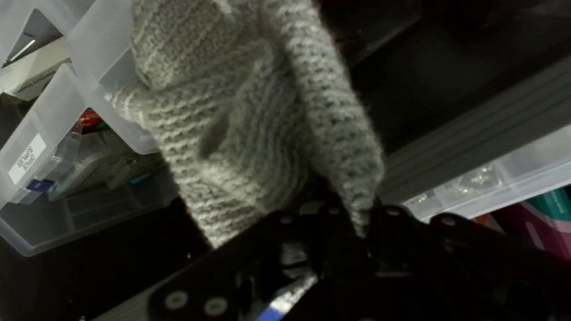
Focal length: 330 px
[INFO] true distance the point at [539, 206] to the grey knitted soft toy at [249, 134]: 11 inches
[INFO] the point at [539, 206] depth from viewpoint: 12 inches
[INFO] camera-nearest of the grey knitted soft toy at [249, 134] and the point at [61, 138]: the grey knitted soft toy at [249, 134]
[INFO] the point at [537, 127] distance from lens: 5 inches
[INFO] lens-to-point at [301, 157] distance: 6 inches
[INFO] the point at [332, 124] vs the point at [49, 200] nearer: the point at [332, 124]
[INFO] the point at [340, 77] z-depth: 5 inches
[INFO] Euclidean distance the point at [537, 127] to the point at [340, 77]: 3 inches
